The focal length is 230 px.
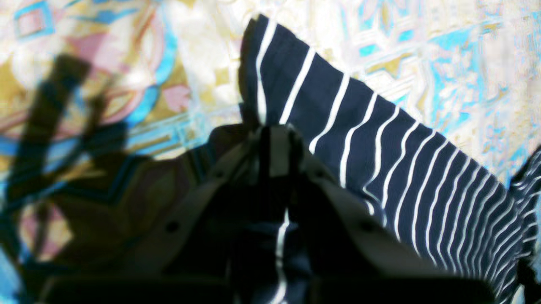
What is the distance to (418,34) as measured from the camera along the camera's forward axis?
166 mm

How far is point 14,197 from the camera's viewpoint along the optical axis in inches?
3.04

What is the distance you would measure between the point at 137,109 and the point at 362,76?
126mm

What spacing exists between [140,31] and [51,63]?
0.031 metres

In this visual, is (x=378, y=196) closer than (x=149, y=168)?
No

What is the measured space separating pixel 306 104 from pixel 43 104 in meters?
0.106

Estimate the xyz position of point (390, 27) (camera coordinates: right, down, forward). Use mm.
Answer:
(76, -84, 151)

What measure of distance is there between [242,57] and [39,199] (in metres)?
0.096

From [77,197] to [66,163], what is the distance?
13 millimetres

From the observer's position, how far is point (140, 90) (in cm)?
9.0

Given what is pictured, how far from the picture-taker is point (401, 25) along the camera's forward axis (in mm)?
156

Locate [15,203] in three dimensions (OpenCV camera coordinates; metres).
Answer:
(-0.090, 0.017, 0.077)

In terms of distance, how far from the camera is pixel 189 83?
97mm

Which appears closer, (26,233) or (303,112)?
(26,233)

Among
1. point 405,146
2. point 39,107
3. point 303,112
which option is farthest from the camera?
point 405,146

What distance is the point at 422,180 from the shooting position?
192 millimetres

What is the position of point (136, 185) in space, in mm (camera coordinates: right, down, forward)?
(-57, 13, 94)

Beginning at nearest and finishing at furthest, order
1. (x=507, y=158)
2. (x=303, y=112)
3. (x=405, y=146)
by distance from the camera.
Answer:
(x=303, y=112), (x=405, y=146), (x=507, y=158)

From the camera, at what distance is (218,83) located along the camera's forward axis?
0.338ft

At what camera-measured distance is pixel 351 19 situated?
0.134 meters

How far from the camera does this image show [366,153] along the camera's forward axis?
149 millimetres

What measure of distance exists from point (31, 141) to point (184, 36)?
0.066 meters

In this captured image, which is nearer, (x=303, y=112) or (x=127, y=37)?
(x=127, y=37)
